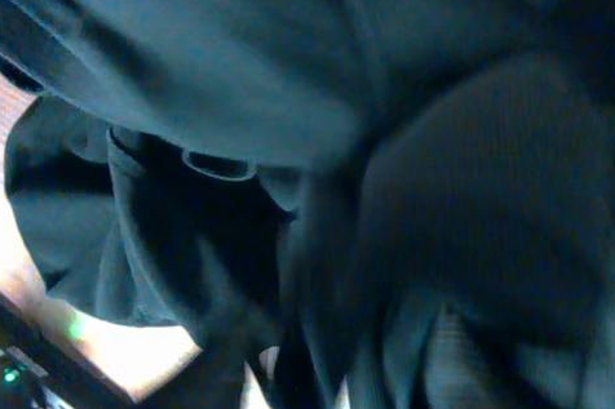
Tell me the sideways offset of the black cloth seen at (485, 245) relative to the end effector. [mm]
34 mm to the right
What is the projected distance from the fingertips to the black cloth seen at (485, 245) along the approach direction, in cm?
~1.9 cm
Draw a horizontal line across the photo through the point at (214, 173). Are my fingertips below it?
yes
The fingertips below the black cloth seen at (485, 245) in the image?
yes
